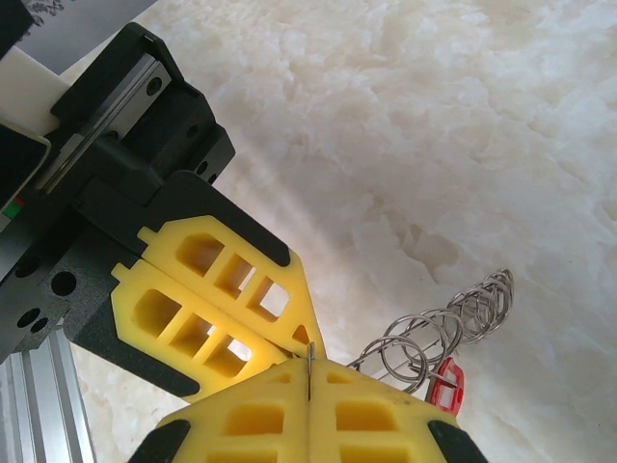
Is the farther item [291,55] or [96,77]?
[291,55]

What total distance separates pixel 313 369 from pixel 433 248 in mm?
192

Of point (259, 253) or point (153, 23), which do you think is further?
point (153, 23)

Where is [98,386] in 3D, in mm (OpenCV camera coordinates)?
(-164, 118, 293)

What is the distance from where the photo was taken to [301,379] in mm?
79

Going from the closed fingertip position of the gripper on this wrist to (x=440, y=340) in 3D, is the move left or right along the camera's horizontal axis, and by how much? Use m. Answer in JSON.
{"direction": "right", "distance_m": 0.079}

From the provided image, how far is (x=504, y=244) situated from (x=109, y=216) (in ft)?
0.749

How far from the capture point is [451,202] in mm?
264

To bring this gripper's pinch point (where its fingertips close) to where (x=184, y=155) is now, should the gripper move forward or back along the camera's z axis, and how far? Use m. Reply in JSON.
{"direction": "forward", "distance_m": 0.044}

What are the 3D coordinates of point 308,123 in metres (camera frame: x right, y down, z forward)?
(-0.001, -0.099, 0.337)

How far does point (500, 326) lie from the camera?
0.223 metres

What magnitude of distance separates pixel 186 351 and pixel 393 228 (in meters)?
0.194

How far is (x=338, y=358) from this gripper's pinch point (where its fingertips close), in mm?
159

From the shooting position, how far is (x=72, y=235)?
100 millimetres

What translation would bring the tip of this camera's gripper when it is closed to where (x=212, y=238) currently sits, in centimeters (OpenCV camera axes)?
(-2.7, -3.4, 1.1)

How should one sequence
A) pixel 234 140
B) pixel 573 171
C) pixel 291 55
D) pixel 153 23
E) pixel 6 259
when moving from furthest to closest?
pixel 153 23 > pixel 291 55 > pixel 234 140 > pixel 573 171 > pixel 6 259

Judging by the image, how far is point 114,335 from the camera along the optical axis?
9.8 cm

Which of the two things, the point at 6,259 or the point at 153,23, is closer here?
the point at 6,259

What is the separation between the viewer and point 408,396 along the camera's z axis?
72 mm

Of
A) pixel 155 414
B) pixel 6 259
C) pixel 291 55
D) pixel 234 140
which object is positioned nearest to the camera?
pixel 6 259

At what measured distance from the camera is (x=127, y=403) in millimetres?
279

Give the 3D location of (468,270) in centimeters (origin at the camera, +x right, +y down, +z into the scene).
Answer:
(10.2, 2.2, 24.2)

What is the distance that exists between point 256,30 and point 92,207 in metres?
0.390

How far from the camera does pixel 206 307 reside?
10.4 centimetres

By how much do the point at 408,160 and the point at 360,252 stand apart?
81 mm

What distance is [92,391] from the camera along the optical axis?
0.962ft

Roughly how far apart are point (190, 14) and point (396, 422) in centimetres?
54.3
